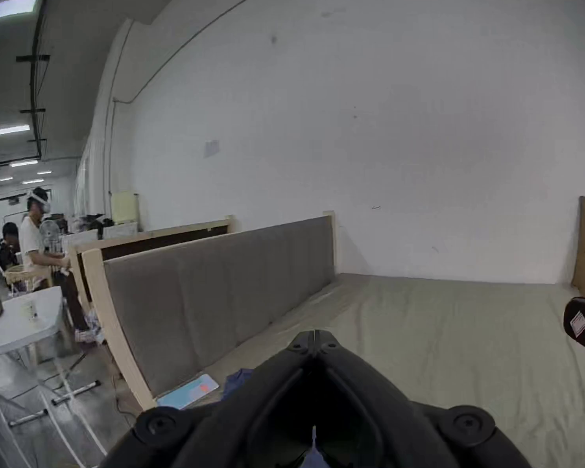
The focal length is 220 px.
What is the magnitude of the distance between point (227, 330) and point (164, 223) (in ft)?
7.910

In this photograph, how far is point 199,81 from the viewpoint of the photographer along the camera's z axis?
1841 mm

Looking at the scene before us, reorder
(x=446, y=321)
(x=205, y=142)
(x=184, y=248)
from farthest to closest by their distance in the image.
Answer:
1. (x=205, y=142)
2. (x=446, y=321)
3. (x=184, y=248)

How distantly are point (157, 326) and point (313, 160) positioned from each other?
119.3 centimetres

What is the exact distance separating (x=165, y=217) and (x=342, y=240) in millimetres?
2223

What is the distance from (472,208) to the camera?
0.874 m

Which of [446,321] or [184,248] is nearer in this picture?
[184,248]

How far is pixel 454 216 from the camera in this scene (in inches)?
36.74

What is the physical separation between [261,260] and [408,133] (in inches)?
38.22

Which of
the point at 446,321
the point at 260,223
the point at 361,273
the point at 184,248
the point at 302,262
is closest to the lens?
the point at 184,248

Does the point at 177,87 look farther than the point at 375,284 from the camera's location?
Yes

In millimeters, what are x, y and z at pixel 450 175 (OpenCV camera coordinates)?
(786, -304, 915)

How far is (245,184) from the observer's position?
1.651 m

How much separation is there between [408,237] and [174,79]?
3.055m

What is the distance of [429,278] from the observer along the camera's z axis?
1.044 meters

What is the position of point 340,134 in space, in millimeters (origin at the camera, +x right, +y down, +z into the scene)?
(272, -582, 1204)

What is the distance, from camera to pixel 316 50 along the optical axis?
1.172 m

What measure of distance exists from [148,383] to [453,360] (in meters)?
0.780

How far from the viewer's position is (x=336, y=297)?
965 mm

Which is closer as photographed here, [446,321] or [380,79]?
[446,321]

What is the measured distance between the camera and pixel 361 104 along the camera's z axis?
43.34 inches

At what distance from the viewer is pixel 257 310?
0.726m

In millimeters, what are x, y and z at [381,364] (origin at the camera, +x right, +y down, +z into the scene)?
(229, 345, 492)
